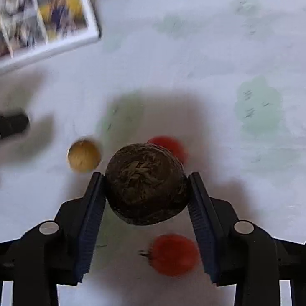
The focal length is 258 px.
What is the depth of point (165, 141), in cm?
17.6
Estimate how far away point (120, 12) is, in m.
0.41
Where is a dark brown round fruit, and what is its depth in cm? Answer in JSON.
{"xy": [144, 184], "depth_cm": 10.9}
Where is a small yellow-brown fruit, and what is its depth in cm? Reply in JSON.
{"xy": [84, 155], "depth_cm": 18.8}
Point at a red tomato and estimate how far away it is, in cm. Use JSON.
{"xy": [172, 254], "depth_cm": 12.0}
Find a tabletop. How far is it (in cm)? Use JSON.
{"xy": [292, 168], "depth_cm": 15.9}
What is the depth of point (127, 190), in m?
0.11
